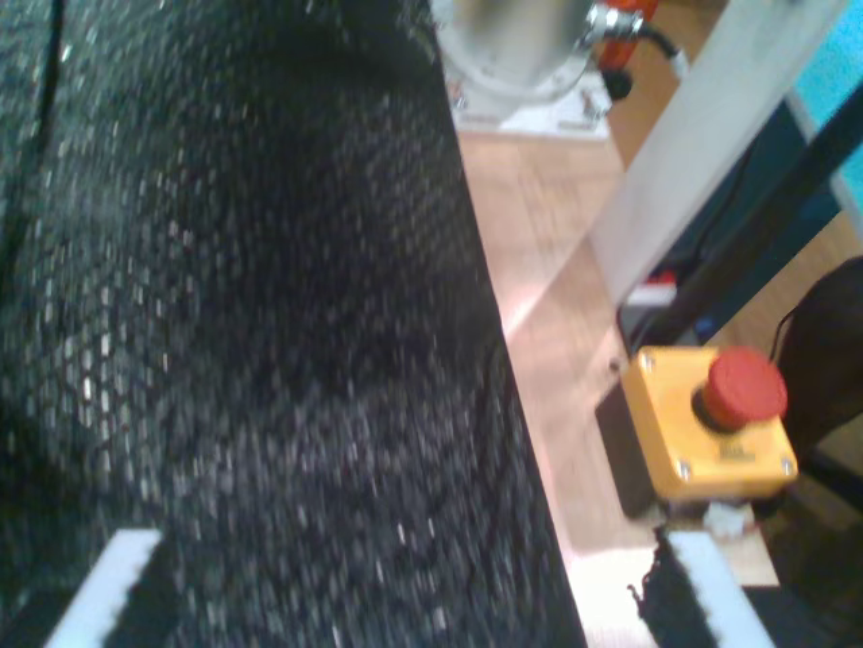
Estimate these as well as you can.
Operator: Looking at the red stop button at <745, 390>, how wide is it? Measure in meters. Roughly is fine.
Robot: 0.04
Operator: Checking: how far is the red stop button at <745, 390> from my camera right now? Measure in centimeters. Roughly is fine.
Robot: 39
